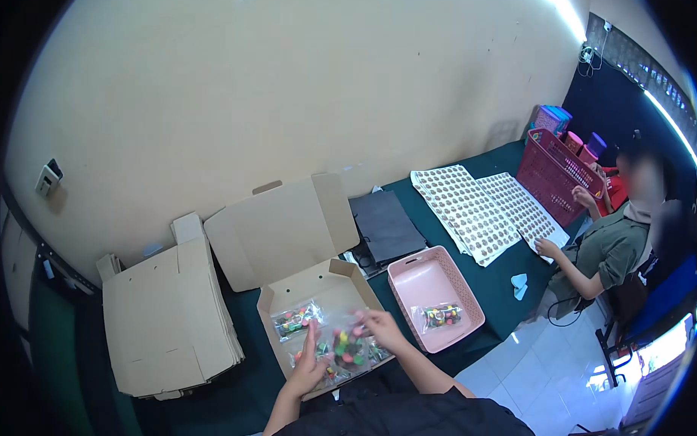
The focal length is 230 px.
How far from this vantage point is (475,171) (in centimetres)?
113.6

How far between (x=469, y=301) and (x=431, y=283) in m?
0.152

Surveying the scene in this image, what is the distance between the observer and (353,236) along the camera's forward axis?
2.644 ft

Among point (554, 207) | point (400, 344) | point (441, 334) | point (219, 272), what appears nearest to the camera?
point (400, 344)

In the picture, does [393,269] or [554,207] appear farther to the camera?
[554,207]

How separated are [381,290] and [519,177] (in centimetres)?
107.3

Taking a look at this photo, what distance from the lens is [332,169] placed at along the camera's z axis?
2.559 ft

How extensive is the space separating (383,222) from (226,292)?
617mm

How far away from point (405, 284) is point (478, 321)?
11.22 inches

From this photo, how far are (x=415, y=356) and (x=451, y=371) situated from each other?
1.755ft

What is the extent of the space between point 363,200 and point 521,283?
0.738 metres

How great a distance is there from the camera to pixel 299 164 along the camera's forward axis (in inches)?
29.49

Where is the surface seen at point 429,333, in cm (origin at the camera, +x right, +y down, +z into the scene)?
(25.1, 36.1, 62.7)

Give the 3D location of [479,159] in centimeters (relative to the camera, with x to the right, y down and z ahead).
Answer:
(79.9, -36.4, 122.3)

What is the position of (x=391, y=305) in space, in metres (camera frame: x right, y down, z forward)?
(0.139, 0.288, 0.713)

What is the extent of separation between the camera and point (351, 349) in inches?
17.89

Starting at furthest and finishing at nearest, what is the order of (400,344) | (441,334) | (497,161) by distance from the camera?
(497,161), (441,334), (400,344)

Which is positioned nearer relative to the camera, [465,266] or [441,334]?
[441,334]

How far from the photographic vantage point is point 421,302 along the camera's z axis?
0.701 metres

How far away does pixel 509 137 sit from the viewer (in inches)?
51.82

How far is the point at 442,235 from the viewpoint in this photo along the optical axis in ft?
2.770

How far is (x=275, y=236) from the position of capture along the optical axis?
29.17 inches

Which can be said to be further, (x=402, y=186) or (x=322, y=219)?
(x=402, y=186)
